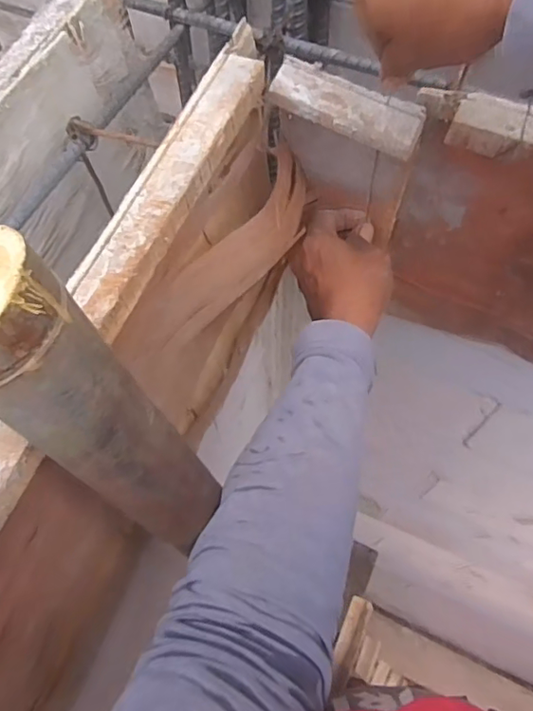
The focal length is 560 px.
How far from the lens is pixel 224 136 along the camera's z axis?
369 millimetres

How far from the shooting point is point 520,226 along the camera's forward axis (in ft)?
1.579

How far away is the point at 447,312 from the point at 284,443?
312mm

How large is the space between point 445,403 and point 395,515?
0.783m

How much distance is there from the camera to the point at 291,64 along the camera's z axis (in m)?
0.415

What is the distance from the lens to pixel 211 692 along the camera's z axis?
0.275 metres

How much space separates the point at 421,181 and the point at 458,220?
2.14 inches

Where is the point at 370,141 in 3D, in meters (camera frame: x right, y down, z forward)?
(0.074, -0.153, 0.400)

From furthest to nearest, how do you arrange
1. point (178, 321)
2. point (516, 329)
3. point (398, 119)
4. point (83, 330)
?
point (516, 329), point (178, 321), point (398, 119), point (83, 330)

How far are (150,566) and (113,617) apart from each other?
0.055 meters

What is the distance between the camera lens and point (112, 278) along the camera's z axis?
316 millimetres

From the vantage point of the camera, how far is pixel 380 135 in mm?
394

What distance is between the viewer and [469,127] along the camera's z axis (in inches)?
15.21

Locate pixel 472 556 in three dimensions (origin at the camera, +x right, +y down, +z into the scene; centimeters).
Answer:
(55.9, 54.4, 152.0)

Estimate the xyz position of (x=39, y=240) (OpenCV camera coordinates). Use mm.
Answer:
(-183, -93, 452)

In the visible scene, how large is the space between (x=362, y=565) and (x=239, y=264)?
187.5 centimetres

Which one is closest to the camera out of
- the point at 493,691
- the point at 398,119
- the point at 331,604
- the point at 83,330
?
the point at 83,330

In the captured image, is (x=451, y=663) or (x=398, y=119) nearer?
(x=398, y=119)

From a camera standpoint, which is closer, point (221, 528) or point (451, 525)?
point (221, 528)

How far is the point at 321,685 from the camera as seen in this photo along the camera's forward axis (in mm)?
329

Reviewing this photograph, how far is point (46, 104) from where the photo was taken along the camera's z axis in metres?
0.418

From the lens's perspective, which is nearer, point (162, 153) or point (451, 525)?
point (162, 153)

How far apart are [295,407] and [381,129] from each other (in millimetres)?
206
